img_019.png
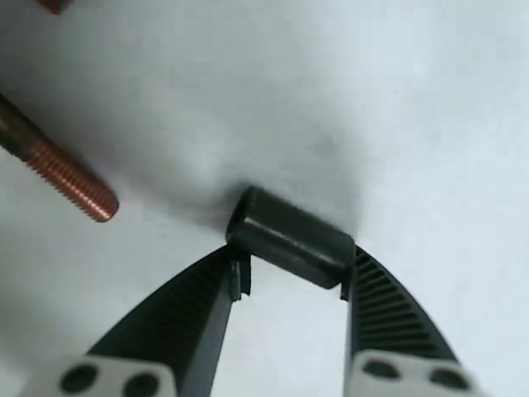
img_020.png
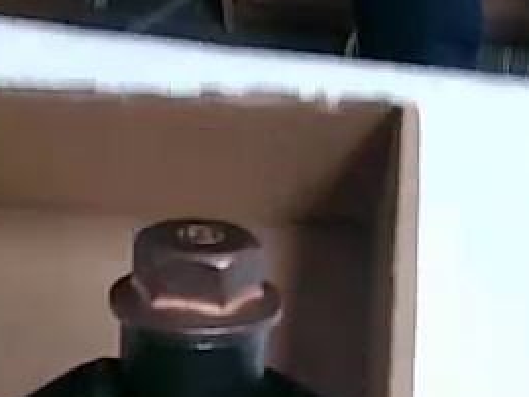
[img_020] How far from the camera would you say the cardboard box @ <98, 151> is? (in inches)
9.3
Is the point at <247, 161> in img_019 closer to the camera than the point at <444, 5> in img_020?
yes
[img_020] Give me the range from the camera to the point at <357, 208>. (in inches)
9.5
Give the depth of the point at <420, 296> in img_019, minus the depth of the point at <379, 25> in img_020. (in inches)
-35.4
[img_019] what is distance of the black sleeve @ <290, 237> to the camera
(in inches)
4.5
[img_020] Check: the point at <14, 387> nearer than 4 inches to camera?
no
